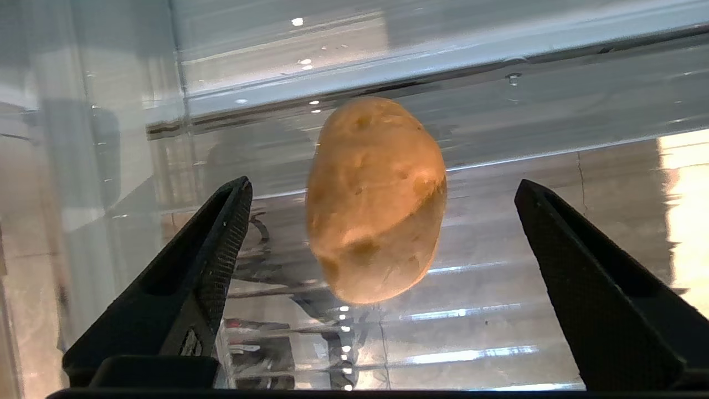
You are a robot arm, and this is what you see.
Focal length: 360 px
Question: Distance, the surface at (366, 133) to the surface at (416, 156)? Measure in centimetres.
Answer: 2.1 cm

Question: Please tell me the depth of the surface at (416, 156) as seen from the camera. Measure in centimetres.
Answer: 13.7 cm

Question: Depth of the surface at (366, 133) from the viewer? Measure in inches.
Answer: 5.5 in

